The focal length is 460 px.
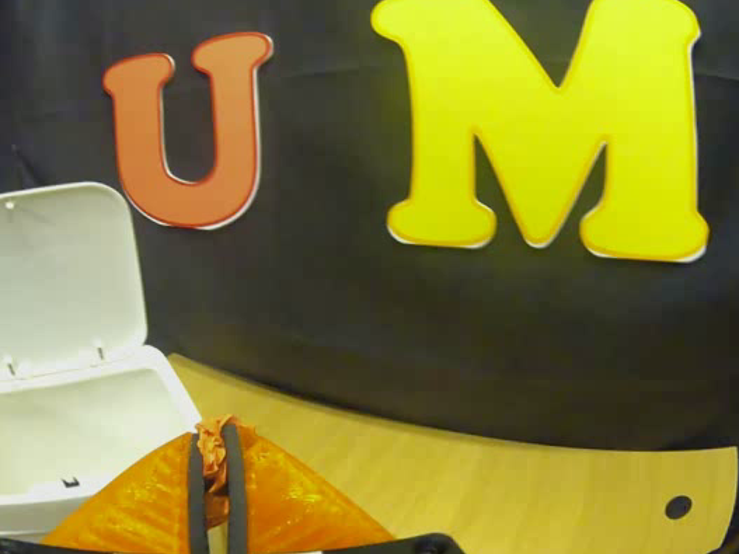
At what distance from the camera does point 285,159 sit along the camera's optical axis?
0.51 meters

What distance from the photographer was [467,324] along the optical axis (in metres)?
0.53

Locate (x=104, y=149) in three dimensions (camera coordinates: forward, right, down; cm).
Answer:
(60.0, -41.6, -23.5)

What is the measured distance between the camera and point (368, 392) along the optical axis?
2.052ft

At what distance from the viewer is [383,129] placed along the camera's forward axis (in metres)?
0.47

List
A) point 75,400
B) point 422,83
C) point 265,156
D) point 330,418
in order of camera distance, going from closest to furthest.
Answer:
point 75,400, point 422,83, point 265,156, point 330,418

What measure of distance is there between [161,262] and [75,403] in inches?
12.98

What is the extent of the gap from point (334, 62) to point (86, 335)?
427mm

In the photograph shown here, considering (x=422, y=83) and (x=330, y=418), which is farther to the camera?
(x=330, y=418)

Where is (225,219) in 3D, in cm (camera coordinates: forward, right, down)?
(56.6, -19.0, -8.6)

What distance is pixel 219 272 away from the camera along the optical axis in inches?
24.02

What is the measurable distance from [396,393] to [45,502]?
18.62 inches

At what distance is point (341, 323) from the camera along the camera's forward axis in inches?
22.85

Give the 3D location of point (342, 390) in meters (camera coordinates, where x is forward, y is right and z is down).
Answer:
(0.637, -0.030, 0.186)

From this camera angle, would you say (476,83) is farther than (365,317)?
No

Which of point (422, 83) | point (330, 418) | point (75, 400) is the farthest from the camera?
point (330, 418)

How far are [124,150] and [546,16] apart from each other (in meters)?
0.61

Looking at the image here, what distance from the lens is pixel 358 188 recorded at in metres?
0.50

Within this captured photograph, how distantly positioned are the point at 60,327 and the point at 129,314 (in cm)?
7.1

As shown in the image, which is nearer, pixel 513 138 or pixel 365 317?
pixel 513 138

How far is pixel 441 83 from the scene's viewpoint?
425 mm

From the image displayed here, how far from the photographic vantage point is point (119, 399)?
0.39 m

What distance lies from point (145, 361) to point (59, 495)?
0.20 metres
